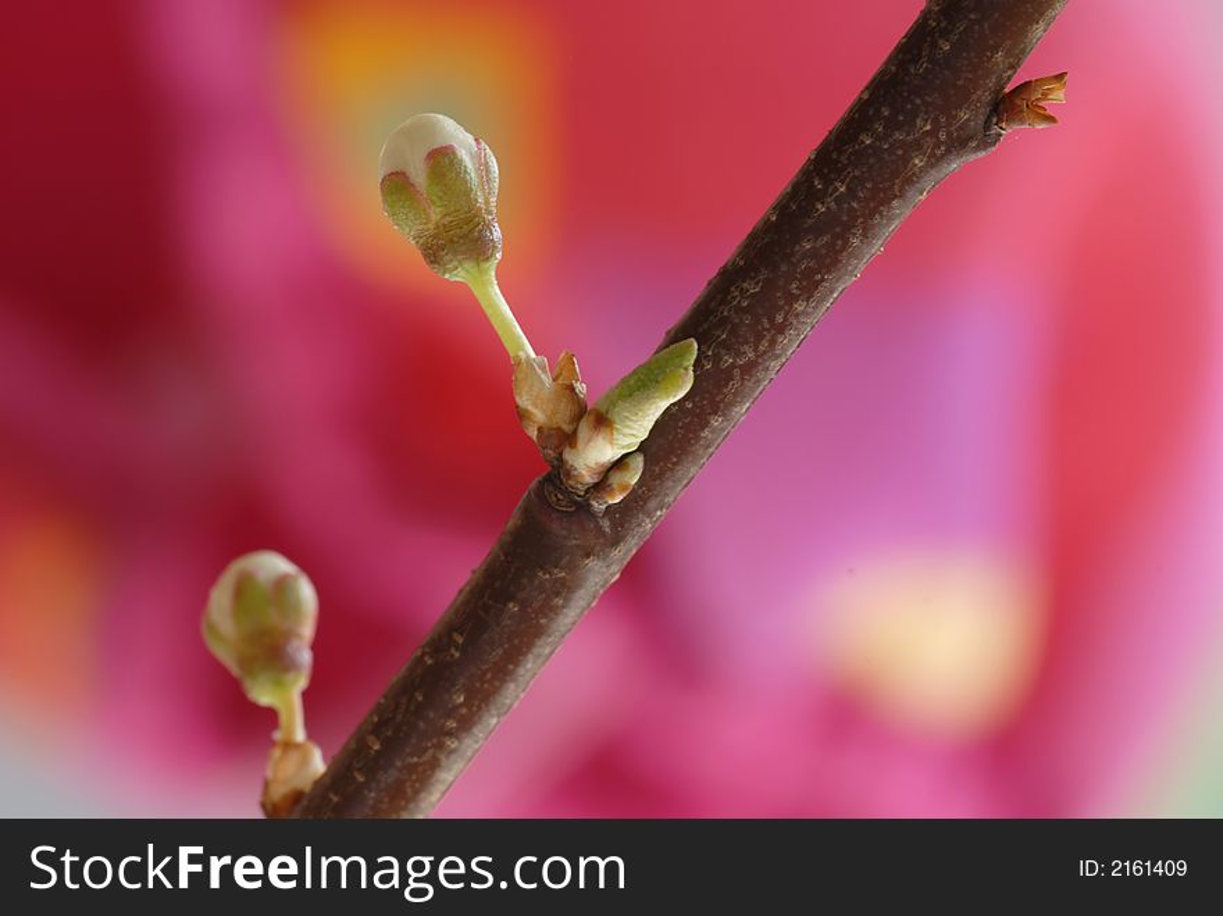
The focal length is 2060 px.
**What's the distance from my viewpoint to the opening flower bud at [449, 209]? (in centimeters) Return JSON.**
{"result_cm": 9.3}

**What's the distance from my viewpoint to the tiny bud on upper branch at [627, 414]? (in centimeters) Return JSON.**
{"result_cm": 9.3}

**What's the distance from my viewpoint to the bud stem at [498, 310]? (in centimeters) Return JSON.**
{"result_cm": 9.7}

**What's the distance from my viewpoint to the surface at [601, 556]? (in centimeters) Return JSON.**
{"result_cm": 10.2}

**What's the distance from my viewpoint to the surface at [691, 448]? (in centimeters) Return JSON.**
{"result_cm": 10.0}

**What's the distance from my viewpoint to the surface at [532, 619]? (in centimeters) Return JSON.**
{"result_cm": 10.3}

